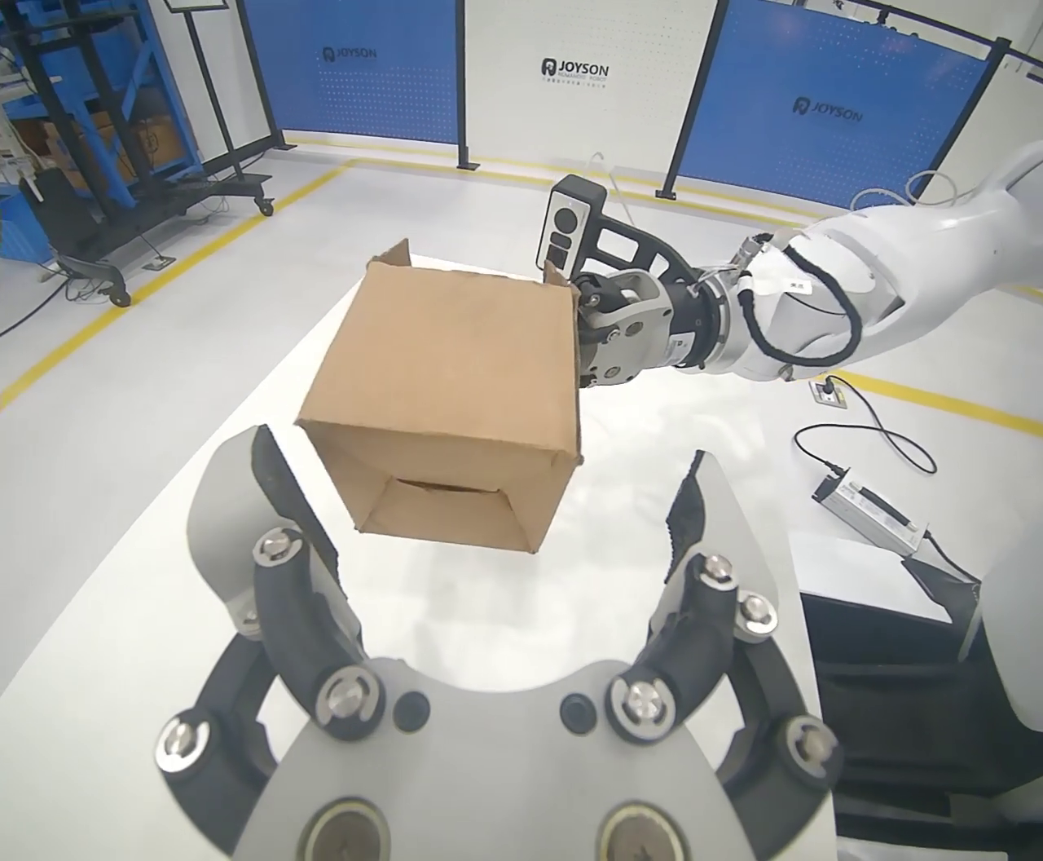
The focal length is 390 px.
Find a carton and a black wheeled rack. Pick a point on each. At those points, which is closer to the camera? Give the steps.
Carton: pixel (449, 384), depth ~ 11.6 cm
Black wheeled rack: pixel (121, 124), depth ~ 167.9 cm
Depths: 11.6 < 167.9
Closer: carton
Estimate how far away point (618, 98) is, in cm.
226.4
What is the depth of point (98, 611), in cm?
27.6
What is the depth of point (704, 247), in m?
2.206
